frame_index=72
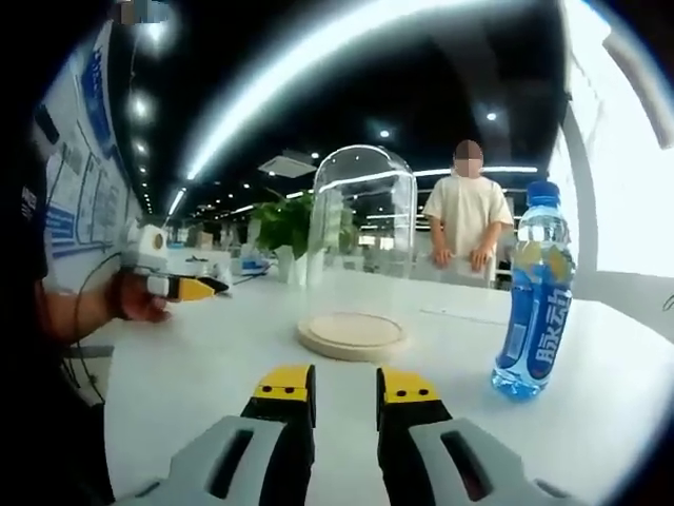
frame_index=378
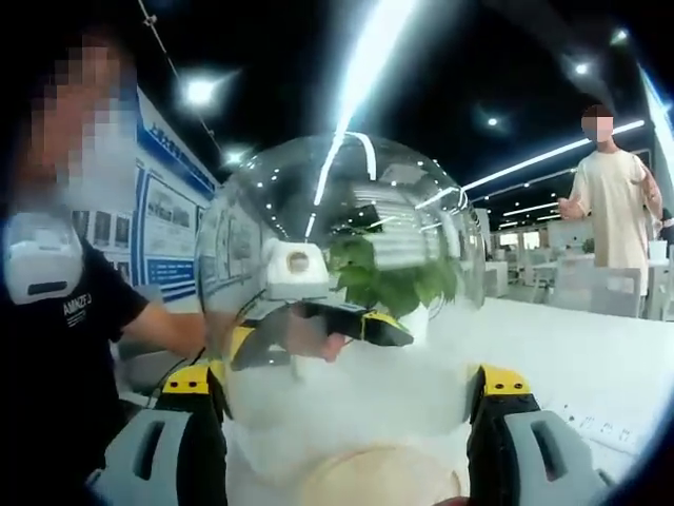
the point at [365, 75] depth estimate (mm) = 1646
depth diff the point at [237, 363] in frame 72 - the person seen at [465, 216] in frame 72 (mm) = -975
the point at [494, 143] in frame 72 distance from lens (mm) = 2666
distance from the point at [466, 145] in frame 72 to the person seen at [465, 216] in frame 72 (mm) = 503
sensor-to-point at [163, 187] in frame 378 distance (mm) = 1616
